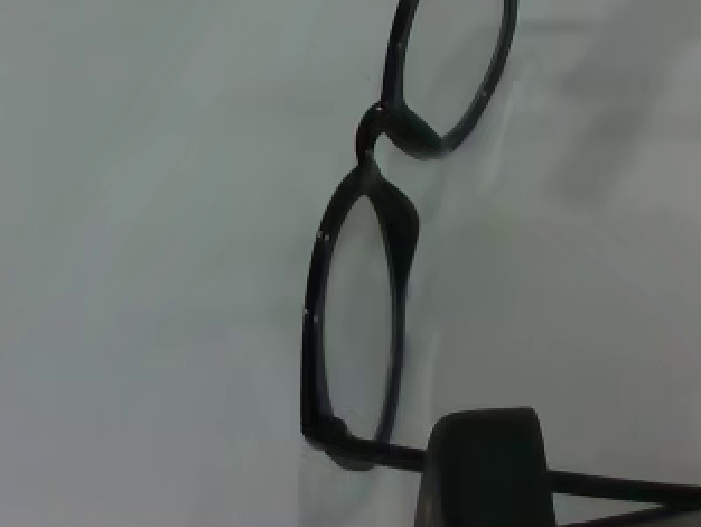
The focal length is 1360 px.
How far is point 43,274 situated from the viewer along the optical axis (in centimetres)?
37.1

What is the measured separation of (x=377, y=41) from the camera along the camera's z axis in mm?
374

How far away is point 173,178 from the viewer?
0.373 m

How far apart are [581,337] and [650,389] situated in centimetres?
1.9

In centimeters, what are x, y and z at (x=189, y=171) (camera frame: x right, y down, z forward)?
(-4.4, -2.5, 37.2)

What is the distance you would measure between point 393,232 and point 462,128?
3.2 cm

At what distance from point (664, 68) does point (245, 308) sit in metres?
0.119

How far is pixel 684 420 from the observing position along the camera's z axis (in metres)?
0.298

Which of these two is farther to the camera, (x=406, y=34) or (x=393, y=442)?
(x=406, y=34)

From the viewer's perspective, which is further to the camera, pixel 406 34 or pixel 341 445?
pixel 406 34

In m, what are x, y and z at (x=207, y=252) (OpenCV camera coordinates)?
(-0.038, -0.003, 0.357)

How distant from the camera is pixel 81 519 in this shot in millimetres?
330

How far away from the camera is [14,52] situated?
41.7 cm

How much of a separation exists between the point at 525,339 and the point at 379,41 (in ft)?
0.333

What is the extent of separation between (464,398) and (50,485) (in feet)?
0.346

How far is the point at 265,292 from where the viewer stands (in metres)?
0.346

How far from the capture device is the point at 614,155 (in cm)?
33.5

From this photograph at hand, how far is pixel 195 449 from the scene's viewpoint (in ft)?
1.082

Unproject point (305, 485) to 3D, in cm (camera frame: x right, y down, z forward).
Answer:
(-1.0, 5.1, 31.6)

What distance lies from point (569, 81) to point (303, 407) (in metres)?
0.106
